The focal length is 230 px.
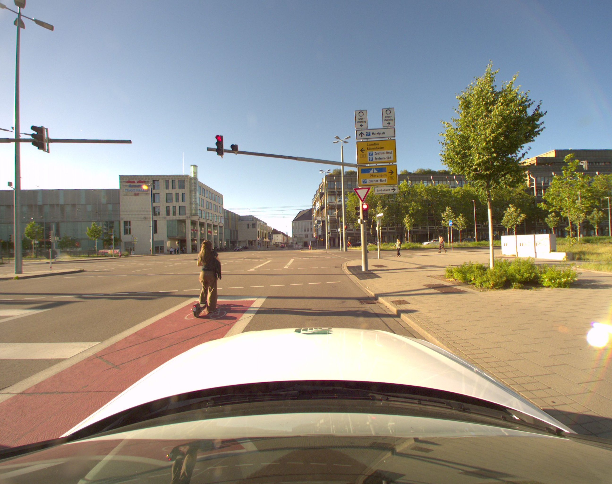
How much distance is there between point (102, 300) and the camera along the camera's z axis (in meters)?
6.29

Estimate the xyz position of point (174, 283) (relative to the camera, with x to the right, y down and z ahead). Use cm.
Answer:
(-522, 164, 881)

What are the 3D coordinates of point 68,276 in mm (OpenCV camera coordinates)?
(-11951, 1765, 11331)

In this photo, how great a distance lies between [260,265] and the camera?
49.9ft

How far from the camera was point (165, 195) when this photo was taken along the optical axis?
2413 inches

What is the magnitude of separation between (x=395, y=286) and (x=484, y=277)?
236 cm

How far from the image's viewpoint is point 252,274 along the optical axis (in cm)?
1085

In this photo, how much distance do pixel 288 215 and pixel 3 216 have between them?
7718 centimetres

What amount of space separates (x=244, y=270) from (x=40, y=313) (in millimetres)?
7721

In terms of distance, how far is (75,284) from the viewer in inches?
348

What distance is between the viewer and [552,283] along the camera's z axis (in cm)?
593

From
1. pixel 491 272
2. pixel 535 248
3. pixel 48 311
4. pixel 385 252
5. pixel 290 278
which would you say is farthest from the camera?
pixel 385 252

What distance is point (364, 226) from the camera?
224ft

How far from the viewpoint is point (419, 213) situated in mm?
56143

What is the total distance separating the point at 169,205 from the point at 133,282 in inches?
2416

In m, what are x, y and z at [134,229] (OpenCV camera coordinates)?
(-46.44, -2.88, 60.44)

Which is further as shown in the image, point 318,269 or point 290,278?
point 318,269

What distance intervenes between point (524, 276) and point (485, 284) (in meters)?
1.17

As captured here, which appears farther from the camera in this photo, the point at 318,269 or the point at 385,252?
the point at 385,252

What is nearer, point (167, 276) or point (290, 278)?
point (290, 278)

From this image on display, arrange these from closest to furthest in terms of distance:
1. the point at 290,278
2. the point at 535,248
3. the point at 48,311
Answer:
the point at 48,311, the point at 290,278, the point at 535,248

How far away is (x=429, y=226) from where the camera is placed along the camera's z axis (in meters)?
68.2

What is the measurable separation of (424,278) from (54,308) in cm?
1058
